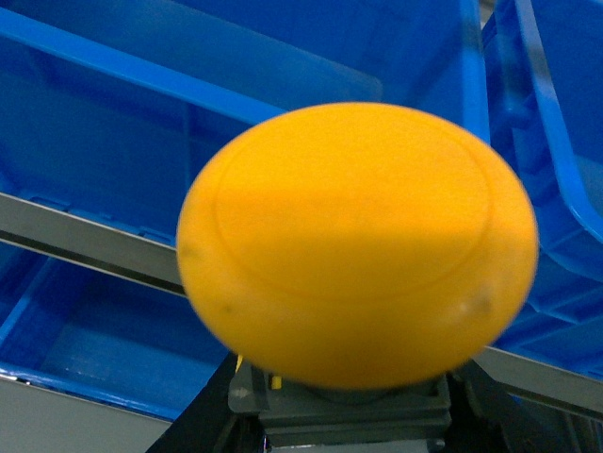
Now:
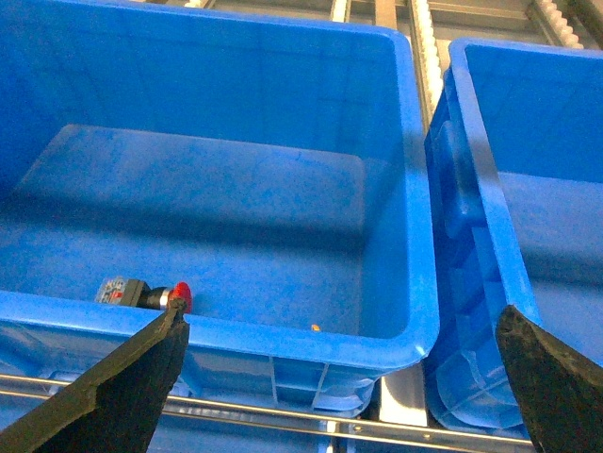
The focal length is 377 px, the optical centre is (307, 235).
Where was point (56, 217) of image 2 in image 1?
hidden
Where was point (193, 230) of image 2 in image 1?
hidden
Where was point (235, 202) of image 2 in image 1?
[248, 90]
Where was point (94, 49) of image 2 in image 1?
out of view
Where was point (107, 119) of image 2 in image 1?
out of view
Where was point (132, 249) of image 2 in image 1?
hidden
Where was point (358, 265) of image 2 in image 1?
hidden
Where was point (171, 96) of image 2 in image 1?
out of view
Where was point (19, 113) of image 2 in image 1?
out of view
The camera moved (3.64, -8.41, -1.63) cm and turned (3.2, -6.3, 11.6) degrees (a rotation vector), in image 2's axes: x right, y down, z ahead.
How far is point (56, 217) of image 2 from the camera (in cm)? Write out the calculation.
Match in image 1: hidden, so can't triangulate
Depth by eye ~ 40.8 cm
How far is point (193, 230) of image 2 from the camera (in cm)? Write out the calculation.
Match in image 1: hidden, so can't triangulate
Depth by eye ~ 40.8 cm
